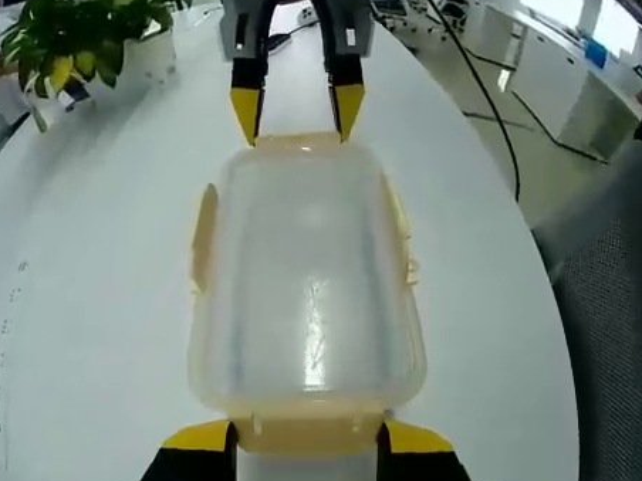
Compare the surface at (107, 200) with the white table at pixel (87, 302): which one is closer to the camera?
The white table at pixel (87, 302) is in front.

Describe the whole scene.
Two grippers with yellow tips are at opposite ends of a translucent container with cream-coloured clips, over a white table. A leafy green plant is at the upper left, and part of a dark mesh chair is at the right edge. Behind the table is a bright room with white furniture and a pale floor.

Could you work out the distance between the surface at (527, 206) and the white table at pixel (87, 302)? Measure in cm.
roughly 185.2 centimeters

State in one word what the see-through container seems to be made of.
Plastic

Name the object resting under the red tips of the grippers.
The gripper tips are yellow, not red, and they are at the ends of a clear container with cream-coloured clips.

